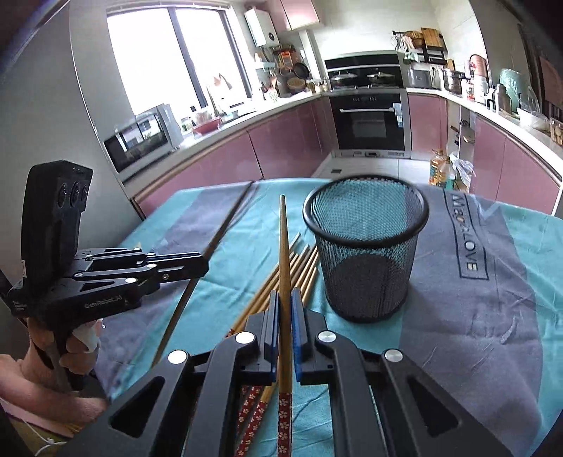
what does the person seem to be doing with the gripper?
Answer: they seem to be picking up chopsticks, probably to put them in the black mesh cup.
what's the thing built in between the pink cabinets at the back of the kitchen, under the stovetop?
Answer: it's an oven with a dark glass door.
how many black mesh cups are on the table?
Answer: there's one black mesh cup.
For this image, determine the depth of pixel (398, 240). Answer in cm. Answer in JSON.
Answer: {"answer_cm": 10.3}
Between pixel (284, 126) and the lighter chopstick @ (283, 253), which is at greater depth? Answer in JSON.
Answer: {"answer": "pixel (284, 126)"}
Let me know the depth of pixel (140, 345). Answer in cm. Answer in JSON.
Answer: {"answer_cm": 19.7}
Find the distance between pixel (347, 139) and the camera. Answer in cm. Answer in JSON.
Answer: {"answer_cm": 207.4}
